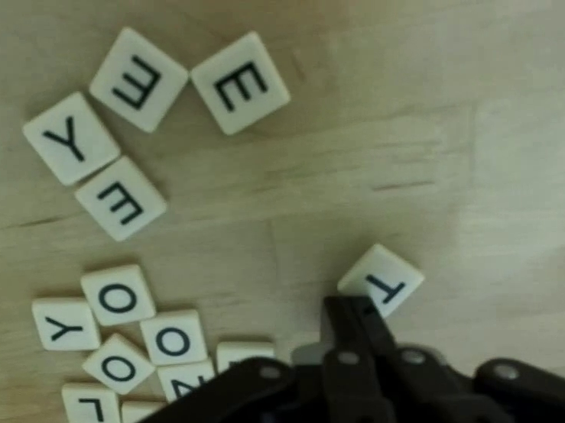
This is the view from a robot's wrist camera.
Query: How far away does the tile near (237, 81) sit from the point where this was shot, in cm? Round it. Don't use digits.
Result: Fourteen centimetres
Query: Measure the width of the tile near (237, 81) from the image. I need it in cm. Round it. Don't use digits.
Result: Two centimetres
